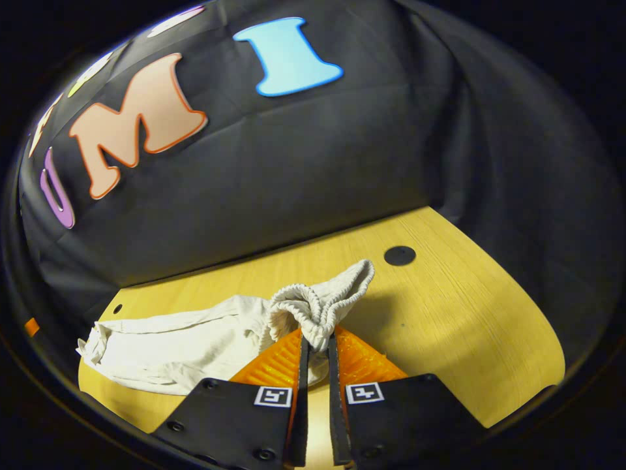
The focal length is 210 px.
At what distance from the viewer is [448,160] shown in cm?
33.5

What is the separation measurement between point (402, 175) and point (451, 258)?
0.193m

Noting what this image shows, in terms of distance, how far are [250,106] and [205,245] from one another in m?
0.311

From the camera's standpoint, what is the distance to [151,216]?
0.338 metres

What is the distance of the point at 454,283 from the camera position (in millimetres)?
217

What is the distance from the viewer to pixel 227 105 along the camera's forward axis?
9.86 inches

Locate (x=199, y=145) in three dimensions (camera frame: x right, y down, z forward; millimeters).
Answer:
(-189, -169, 281)

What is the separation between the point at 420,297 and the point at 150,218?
50.4 cm

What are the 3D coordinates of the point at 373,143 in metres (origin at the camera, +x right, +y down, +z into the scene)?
(0.100, -0.174, 0.310)

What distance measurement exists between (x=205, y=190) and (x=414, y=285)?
371mm

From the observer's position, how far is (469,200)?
37.4cm

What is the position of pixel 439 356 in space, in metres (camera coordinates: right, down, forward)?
(0.128, 0.137, 0.147)

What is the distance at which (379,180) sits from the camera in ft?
1.150

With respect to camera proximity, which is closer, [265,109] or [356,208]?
[265,109]

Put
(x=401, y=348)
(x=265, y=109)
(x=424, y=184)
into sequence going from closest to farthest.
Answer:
1. (x=401, y=348)
2. (x=265, y=109)
3. (x=424, y=184)

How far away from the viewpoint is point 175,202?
33.1 centimetres

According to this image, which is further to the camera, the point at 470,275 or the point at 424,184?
the point at 424,184

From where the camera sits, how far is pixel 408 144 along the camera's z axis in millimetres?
314

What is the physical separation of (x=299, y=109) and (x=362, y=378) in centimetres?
35.7

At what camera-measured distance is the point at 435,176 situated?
14.00 inches

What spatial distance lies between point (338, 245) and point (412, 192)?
189 mm

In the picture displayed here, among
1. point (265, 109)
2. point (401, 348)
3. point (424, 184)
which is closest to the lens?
point (401, 348)

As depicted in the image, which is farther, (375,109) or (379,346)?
(375,109)
